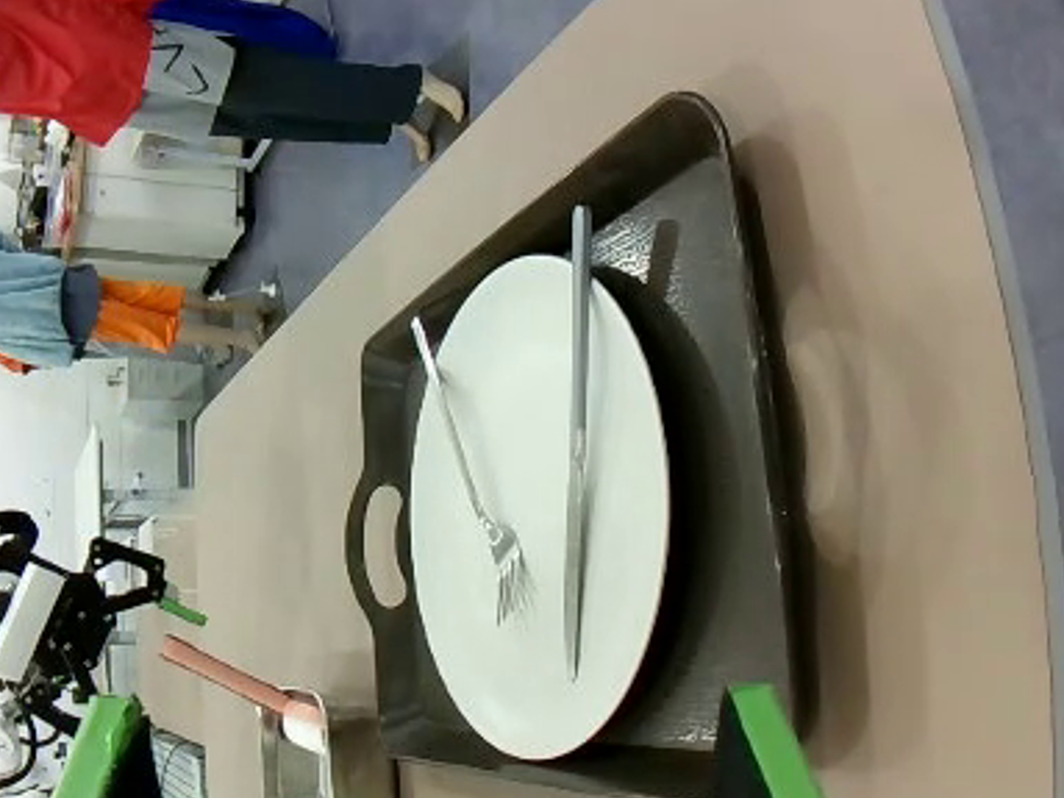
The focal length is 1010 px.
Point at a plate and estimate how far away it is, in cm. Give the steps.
Position in the image: (543, 501)
Edges: (526, 758), (552, 261)
Span in the image = √((552 - 526)² + (758 - 261)²) = 498 px
True span ≈ 25.4 cm
Distance from the camera = focal length × true span / span in the image = 1010 × 25.4 / 498 = 51.5 cm
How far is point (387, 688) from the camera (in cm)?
68.2
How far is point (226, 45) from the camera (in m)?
2.20
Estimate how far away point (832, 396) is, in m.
0.36
